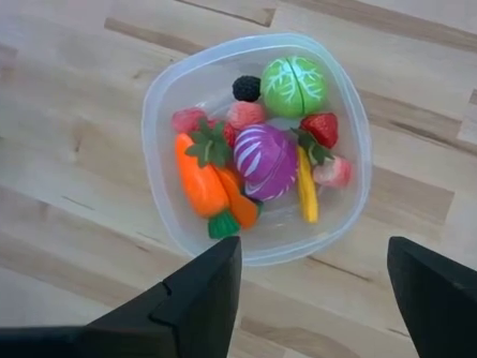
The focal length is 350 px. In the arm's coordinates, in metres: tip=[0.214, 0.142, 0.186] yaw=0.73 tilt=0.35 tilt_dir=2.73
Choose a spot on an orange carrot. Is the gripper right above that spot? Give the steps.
Orange carrot: pixel (203, 182)
Going straight down, the gripper lands at: (336, 205)
Offset right in the image ≈ -0.103 m
Offset up in the image ≈ 0.020 m
Image right, in the arm's axes = (cos(yaw), sin(yaw)) = (cos(0.73), sin(0.73)) = (0.745, 0.667)
Image up, in the arm's axes = (-sin(yaw), cos(yaw)) = (-0.667, 0.745)
Move = offset right * image right + offset up * image up = -0.103 * (0.745, 0.667) + 0.020 * (-0.667, 0.745) = (-0.090, -0.054) m
Target = tip + move = (0.214, 0.142) + (-0.090, -0.054) = (0.124, 0.088) m
Distance to move = sqrt((-0.090)^2 + (-0.054)^2) = 0.105 m
Lined up (within 0.02 m)? 0.105 >= 0.02, so no
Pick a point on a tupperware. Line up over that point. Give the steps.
Tupperware: pixel (164, 172)
Going straight down, the gripper lands at: (336, 205)
Offset right in the image ≈ -0.159 m
Offset up in the image ≈ 0.028 m
Image right, in the arm's axes = (cos(yaw), sin(yaw)) = (cos(0.73), sin(0.73)) = (0.745, 0.667)
Image up, in the arm's axes = (-sin(yaw), cos(yaw)) = (-0.667, 0.745)
Move = offset right * image right + offset up * image up = -0.159 * (0.745, 0.667) + 0.028 * (-0.667, 0.745) = (-0.137, -0.085) m
Target = tip + move = (0.214, 0.142) + (-0.137, -0.085) = (0.077, 0.057) m
Distance to move = sqrt((-0.137)^2 + (-0.085)^2) = 0.161 m
Lined up before the move (within 0.02 m)? 0.161 >= 0.02, so no
